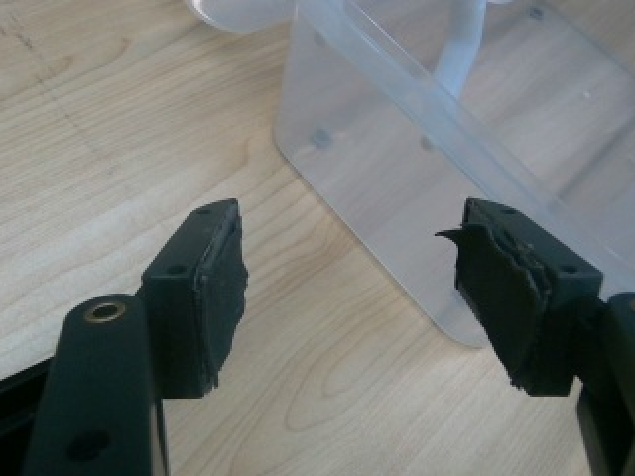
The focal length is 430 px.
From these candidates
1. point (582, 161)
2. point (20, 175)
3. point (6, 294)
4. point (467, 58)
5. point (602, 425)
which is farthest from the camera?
point (582, 161)

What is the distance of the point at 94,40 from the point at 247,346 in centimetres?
19.7

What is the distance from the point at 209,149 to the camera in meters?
0.234

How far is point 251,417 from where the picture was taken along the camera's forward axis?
182mm

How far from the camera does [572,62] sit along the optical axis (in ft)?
1.133

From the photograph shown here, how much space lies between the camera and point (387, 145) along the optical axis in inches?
6.86

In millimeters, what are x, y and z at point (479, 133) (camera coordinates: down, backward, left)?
(-33, -137, -52)

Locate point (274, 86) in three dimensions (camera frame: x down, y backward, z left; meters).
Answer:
(-0.093, -0.264, 0.026)

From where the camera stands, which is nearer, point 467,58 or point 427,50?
point 467,58

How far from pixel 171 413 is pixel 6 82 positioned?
0.625ft

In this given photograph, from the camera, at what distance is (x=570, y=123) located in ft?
1.019

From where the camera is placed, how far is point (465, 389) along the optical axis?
20.7 centimetres

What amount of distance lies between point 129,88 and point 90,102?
0.022m

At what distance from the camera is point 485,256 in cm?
9.4

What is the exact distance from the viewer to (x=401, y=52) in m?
0.142

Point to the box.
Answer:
(499,129)

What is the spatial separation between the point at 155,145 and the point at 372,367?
0.519 feet

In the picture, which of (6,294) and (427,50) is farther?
(427,50)
